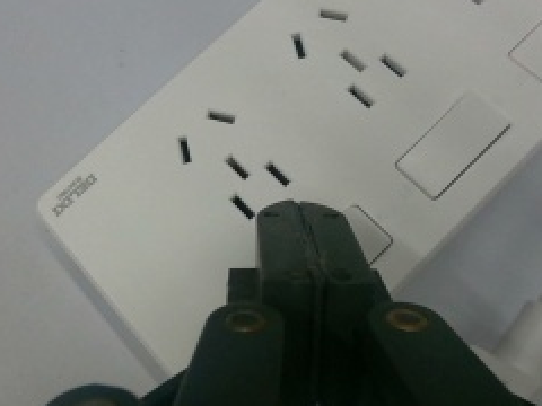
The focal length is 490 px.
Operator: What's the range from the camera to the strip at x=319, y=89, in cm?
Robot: 13.8cm.
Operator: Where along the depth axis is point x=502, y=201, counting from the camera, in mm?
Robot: 151mm.
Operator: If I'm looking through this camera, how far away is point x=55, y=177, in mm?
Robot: 166mm.
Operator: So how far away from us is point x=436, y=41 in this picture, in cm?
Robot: 13.9cm.
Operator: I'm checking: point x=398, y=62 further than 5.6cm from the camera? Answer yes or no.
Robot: Yes.
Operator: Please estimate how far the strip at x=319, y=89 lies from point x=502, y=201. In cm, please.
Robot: 6.6cm.
